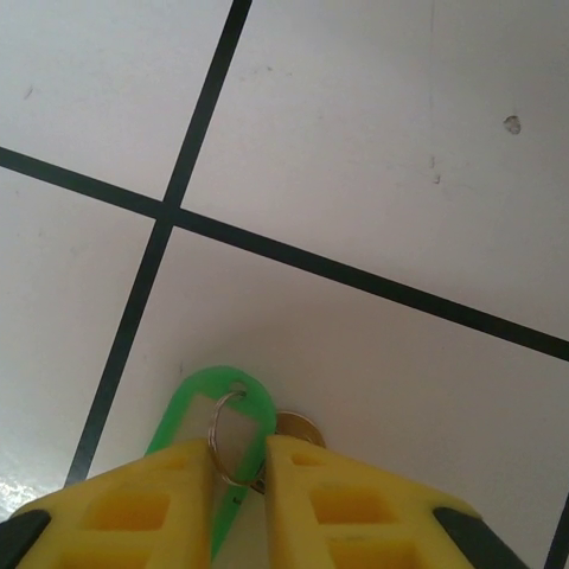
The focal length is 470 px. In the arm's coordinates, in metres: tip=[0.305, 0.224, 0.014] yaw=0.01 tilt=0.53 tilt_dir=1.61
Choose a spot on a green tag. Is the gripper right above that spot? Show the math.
Green tag: pixel (248, 417)
Going straight down, the gripper lands at: (238, 462)
Error right in the image ≈ 0.002 m
Error up in the image ≈ 0.009 m
Image right, in the arm's axes = (cos(yaw), sin(yaw)) = (cos(0.01), sin(0.01)) = (1.000, 0.010)
Image up, in the arm's axes = (-sin(yaw), cos(yaw)) = (-0.010, 1.000)
Move = error right × image right + error up × image up = 0.002 × (1.000, 0.010) + 0.009 × (-0.010, 1.000) = (0.002, 0.009) m
Goal = tip + move = (0.305, 0.224) + (0.002, 0.009) = (0.307, 0.233) m
Length of the move = √(0.002² + 0.009²) = 0.009 m
Lined up (within 0.02 m)? 0.009 < 0.02, so yes
